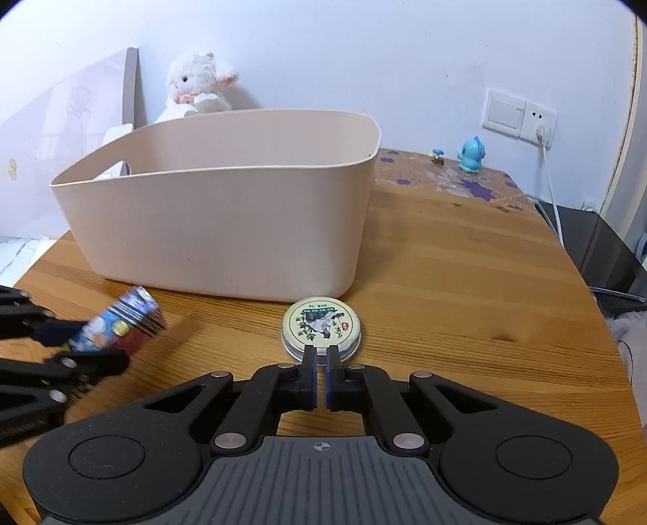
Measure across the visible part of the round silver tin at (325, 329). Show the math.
Physical size: about 4.9 cm
Opposite edges: (281, 329), (360, 329)
Size in pixels = 360 - 281 = 79 px
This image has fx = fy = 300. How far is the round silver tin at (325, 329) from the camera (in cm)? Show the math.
Distance = focal length * physical size / size in pixels = 300 * 4.9 / 79 = 18.6 cm
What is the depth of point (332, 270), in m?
0.208
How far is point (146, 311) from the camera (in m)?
0.169
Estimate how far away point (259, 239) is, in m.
0.185
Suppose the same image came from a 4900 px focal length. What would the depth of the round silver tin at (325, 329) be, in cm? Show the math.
Distance = focal length * physical size / size in pixels = 4900 * 4.9 / 79 = 303.9 cm
